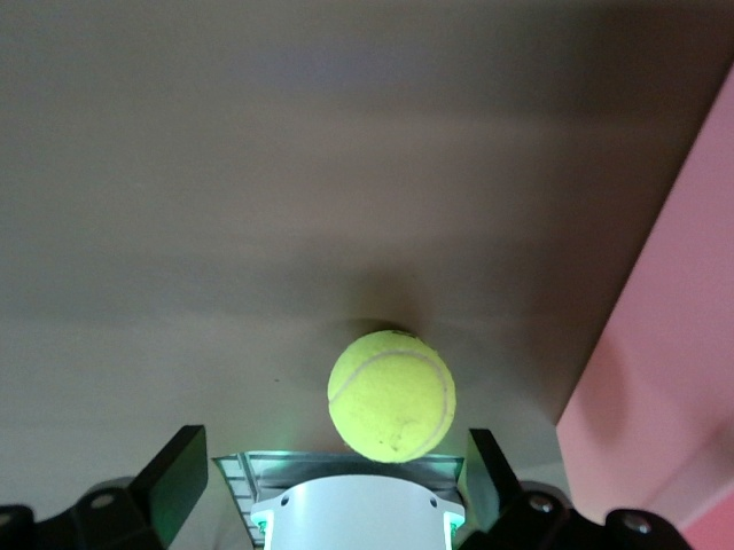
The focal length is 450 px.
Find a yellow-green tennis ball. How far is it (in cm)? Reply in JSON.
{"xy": [391, 384], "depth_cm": 22.3}
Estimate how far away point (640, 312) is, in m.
0.210
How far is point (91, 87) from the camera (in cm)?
16.6
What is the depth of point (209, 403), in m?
0.306
